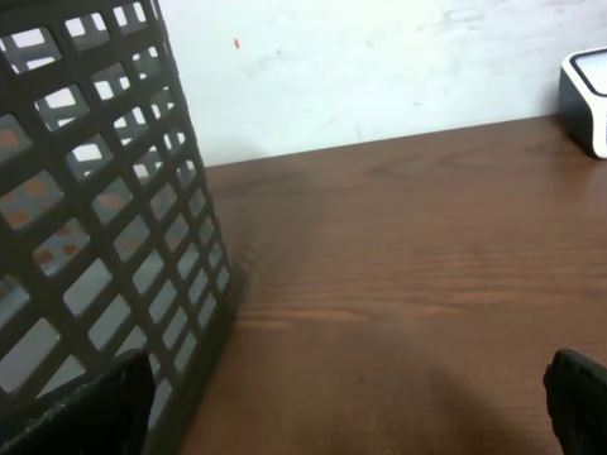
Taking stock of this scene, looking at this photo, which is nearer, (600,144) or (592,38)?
(600,144)

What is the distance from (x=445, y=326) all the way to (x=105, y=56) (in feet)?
0.883

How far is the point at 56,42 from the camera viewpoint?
0.596ft

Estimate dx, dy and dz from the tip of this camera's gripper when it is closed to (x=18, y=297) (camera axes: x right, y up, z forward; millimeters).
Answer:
(-116, 7, 71)

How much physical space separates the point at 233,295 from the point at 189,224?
134 millimetres

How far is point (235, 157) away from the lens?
2.169ft

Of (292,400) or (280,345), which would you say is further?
(280,345)

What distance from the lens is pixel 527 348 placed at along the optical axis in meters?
0.262

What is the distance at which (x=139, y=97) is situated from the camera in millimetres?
233

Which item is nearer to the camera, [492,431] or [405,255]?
[492,431]

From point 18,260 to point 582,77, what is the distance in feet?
1.720

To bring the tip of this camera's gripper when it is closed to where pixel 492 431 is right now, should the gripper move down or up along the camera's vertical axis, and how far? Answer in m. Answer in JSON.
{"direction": "down", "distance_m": 0.084}

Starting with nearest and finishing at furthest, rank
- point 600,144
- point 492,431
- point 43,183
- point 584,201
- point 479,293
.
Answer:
point 43,183 → point 492,431 → point 479,293 → point 584,201 → point 600,144

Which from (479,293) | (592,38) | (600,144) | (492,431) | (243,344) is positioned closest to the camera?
(492,431)

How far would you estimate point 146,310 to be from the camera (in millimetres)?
229

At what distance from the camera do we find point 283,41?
55.2 cm

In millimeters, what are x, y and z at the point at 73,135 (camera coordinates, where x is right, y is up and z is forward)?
(-98, 39, 187)

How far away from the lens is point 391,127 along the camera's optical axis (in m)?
0.592

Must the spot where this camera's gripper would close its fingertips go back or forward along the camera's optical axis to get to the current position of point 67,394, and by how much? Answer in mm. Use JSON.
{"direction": "back", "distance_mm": 20}

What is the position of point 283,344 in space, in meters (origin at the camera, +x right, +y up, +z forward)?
(-0.015, -0.092, 0.325)

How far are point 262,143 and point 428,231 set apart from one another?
33.5 cm

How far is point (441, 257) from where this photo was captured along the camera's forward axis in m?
0.359

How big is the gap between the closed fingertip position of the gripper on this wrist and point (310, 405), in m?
0.198

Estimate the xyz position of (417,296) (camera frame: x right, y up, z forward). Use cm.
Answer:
(9.4, -5.6, 32.8)

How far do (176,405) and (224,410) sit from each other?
0.039 metres

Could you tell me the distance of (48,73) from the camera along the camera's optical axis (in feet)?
0.578
